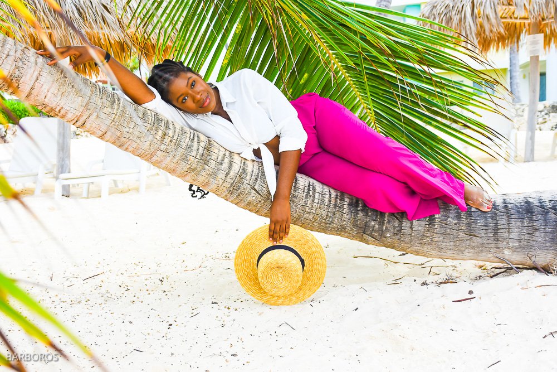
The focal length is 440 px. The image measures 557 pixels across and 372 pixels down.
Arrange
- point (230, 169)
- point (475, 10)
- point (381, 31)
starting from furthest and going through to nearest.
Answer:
point (475, 10)
point (230, 169)
point (381, 31)

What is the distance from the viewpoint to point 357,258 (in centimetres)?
337

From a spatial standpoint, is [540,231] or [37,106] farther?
[540,231]

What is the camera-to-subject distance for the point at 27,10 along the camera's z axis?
403mm

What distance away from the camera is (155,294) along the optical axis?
2795mm

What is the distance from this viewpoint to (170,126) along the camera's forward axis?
211 cm

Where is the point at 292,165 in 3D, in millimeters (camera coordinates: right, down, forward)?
(69, -104, 2217)

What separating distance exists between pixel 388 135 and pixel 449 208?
0.79 meters

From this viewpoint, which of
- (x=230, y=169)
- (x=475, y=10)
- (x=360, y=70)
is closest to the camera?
(x=230, y=169)

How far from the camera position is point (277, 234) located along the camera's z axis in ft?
7.56

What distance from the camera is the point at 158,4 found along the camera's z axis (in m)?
2.30

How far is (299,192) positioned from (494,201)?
1.09 meters

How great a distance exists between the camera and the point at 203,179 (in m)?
2.20

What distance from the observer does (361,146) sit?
2.29 meters

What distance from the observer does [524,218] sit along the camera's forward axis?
7.74 feet

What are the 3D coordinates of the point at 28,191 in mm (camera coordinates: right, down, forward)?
(-3754, 84, 6605)

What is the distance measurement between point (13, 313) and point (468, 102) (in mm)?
2482

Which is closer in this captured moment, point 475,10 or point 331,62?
point 331,62

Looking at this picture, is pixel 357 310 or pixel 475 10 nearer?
pixel 357 310

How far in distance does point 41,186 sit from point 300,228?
200 inches

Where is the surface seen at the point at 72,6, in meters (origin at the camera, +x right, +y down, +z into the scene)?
(-2.21, -1.92, 4.72)

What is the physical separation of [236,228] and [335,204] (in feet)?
7.43

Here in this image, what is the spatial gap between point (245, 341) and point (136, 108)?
1188 millimetres
